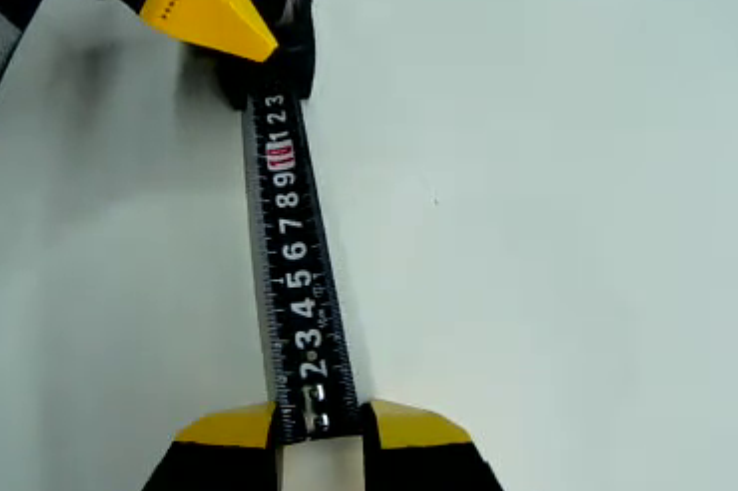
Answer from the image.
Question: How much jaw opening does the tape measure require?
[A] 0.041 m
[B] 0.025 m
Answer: [B] 0.025 m

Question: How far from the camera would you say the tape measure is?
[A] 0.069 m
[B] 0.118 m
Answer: [B] 0.118 m

